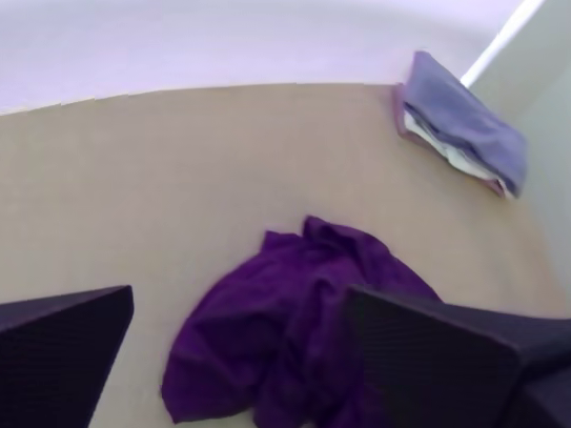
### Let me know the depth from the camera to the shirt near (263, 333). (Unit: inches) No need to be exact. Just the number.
12

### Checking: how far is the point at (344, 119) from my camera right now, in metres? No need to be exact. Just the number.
0.58

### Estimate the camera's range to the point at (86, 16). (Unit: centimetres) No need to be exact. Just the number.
37

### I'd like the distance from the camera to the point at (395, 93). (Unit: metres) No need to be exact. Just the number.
0.67

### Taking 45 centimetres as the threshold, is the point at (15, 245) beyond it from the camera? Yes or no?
no

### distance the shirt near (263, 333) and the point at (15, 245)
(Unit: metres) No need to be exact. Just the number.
0.27

